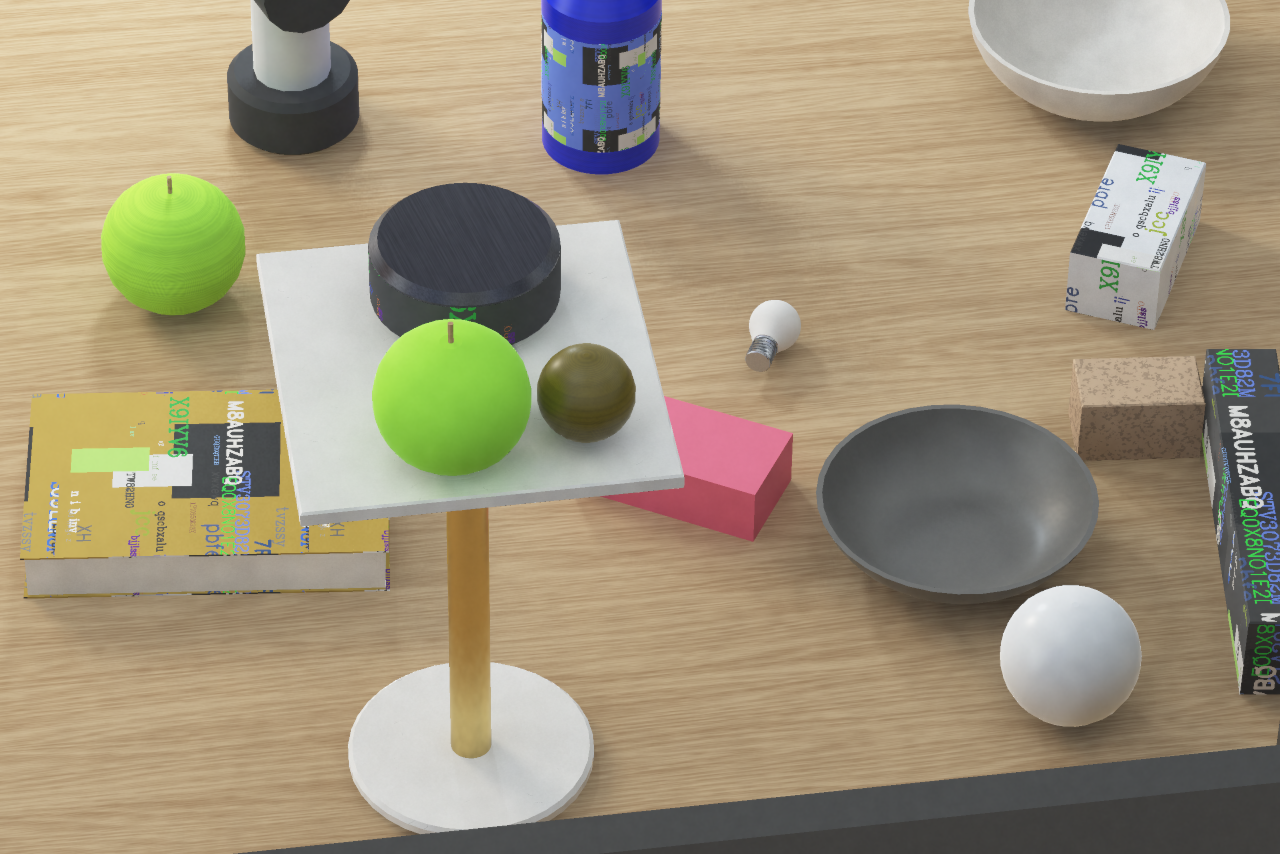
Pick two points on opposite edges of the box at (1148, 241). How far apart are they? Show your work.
Physical size ≈ 5.6 cm
Edge pixels: (1086, 216), (1184, 256)
Size in the image = √((1184 − 1086)² + (256 − 216)²) = 106 px
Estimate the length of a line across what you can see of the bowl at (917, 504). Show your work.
Physical size ≈ 13.8 cm
Edge pixels: (817, 504), (1098, 504)
Size in the image = 1098 − 817 = 281 px
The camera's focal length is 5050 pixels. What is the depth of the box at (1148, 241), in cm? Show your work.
Distance from the camera = focal length × physical size ÷ size in the image = 5050 × 5.6 ÷ 106 = 266.8 cm
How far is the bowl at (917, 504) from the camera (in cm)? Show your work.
Distance from the camera = focal length × physical size ÷ size in the image = 5050 × 13.8 ÷ 281 = 248.0 cm
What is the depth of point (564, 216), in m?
2.682
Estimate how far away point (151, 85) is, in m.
2.764
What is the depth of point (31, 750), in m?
2.378
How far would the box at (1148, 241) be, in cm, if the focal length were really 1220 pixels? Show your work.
Distance from the camera = focal length × physical size ÷ size in the image = 1220 × 5.6 ÷ 106 = 64.5 cm
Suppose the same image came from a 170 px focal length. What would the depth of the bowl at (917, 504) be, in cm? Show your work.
Distance from the camera = focal length × physical size ÷ size in the image = 170 × 13.8 ÷ 281 = 8.3 cm
